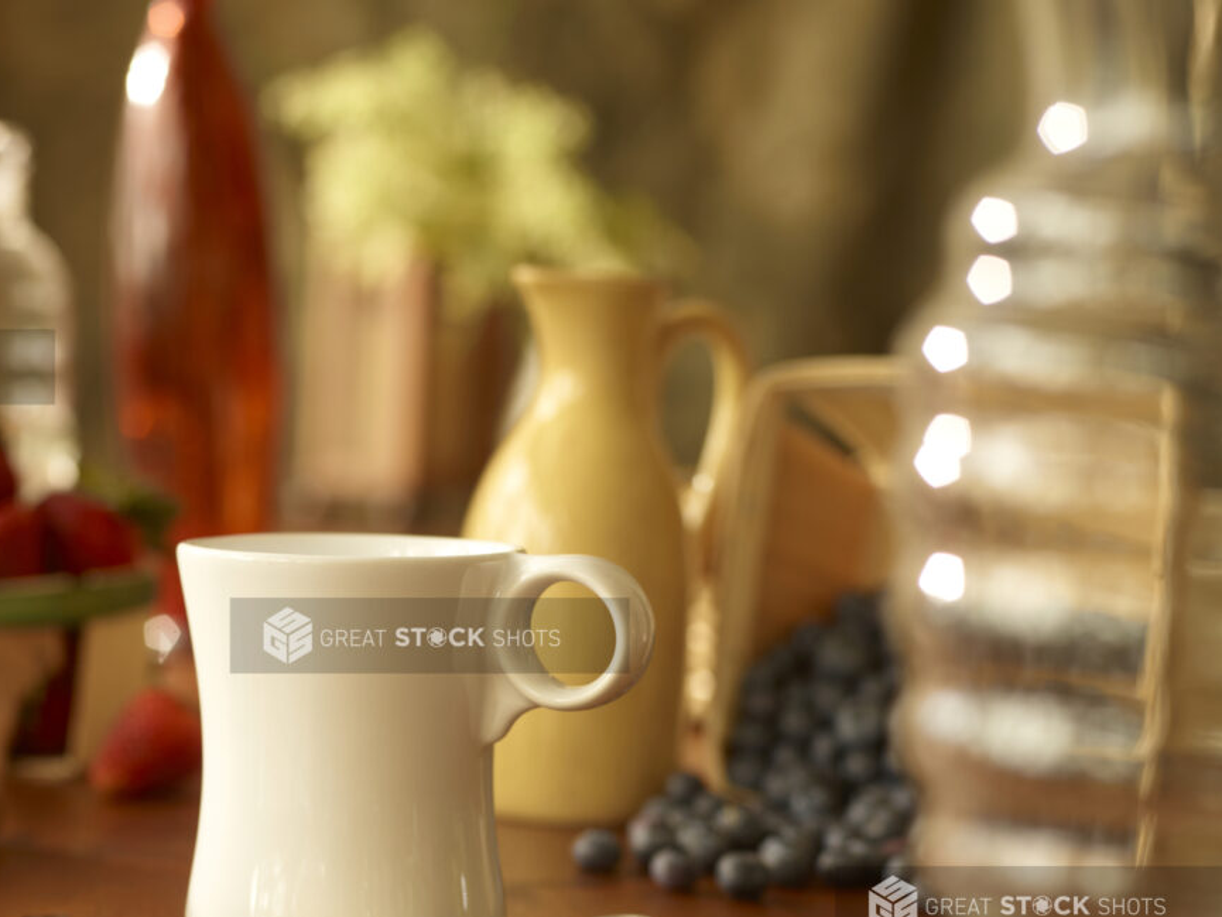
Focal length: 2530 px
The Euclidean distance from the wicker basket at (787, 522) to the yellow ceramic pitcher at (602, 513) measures 0.100 m.
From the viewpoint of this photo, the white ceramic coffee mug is 0.612 m away.
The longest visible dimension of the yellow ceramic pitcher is 0.165 m.
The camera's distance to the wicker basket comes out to 0.832 m.
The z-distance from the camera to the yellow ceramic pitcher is 0.756 m.
